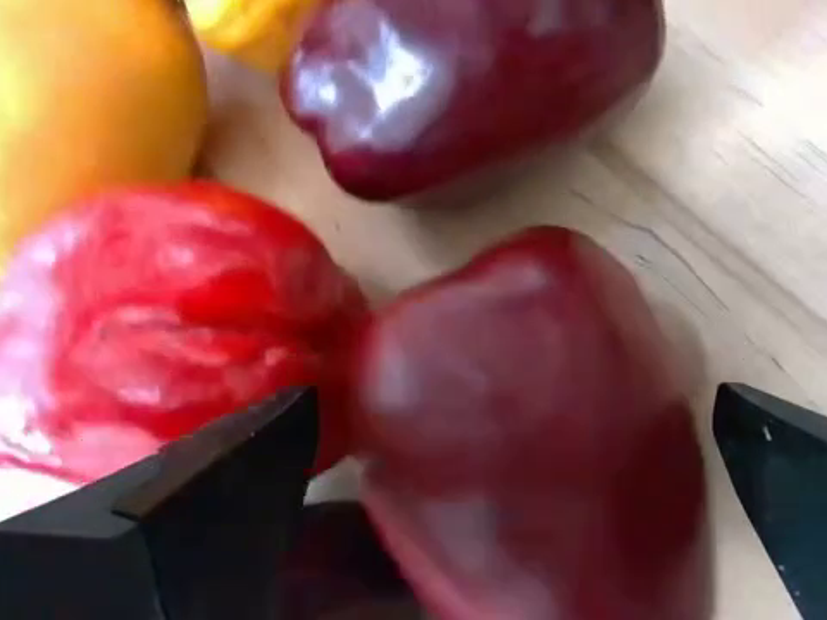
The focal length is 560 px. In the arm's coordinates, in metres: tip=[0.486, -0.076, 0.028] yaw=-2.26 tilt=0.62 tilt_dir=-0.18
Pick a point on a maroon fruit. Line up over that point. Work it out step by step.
Maroon fruit: pixel (521, 433)
Spot straight below the gripper: (523, 411)
Gap right in the image ≈ 0.005 m
Gap up in the image ≈ -0.004 m
Image right, in the arm's axes = (cos(yaw), sin(yaw)) = (cos(-2.26), sin(-2.26)) = (-0.636, -0.772)
Image up, in the arm's axes = (-sin(yaw), cos(yaw)) = (0.772, -0.636)
Move = gap right * image right + gap up * image up = 0.005 * (-0.636, -0.772) + (-0.004) * (0.772, -0.636) = (-0.006, -0.001) m
New position = tip + move = (0.486, -0.076) + (-0.006, -0.001) = (0.480, -0.077) m
Length of the move = sqrt((-0.006)^2 + (-0.001)^2) = 0.006 m
Already lined up (within 0.02 m)? 0.006 < 0.02, so yes
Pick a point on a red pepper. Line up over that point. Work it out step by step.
Red pepper: pixel (143, 328)
Spot straight below the gripper: (523, 411)
Gap right in the image ≈ -0.061 m
Gap up in the image ≈ 0.014 m
Image right, in the arm's axes = (cos(yaw), sin(yaw)) = (cos(-2.26), sin(-2.26)) = (-0.636, -0.772)
Image up, in the arm's axes = (-sin(yaw), cos(yaw)) = (0.772, -0.636)
Move = gap right * image right + gap up * image up = -0.061 * (-0.636, -0.772) + 0.014 * (0.772, -0.636) = (0.050, 0.038) m
New position = tip + move = (0.486, -0.076) + (0.050, 0.038) = (0.536, -0.038) m
Length of the move = sqrt(0.050^2 + 0.038^2) = 0.063 m
Already lined up (within 0.02 m)? 0.063 >= 0.02, so no
